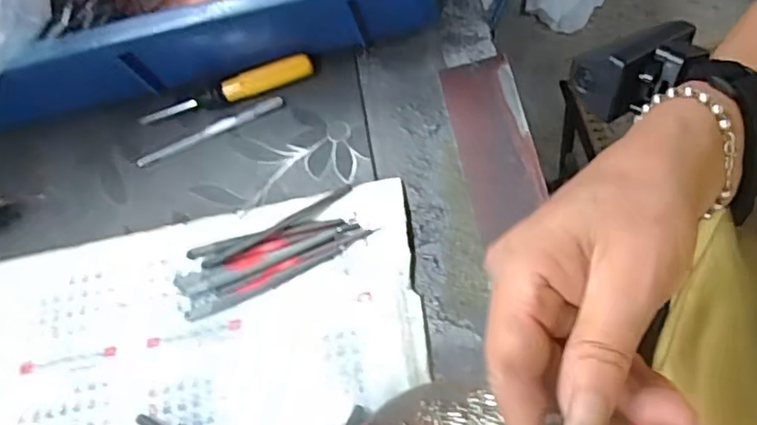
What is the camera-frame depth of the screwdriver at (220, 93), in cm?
42.5
